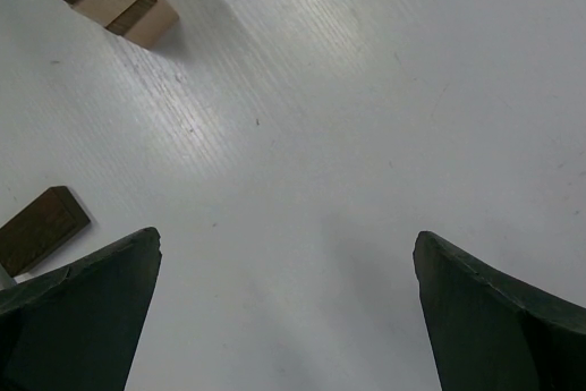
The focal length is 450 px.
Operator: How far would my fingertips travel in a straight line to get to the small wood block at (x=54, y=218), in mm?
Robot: 193mm
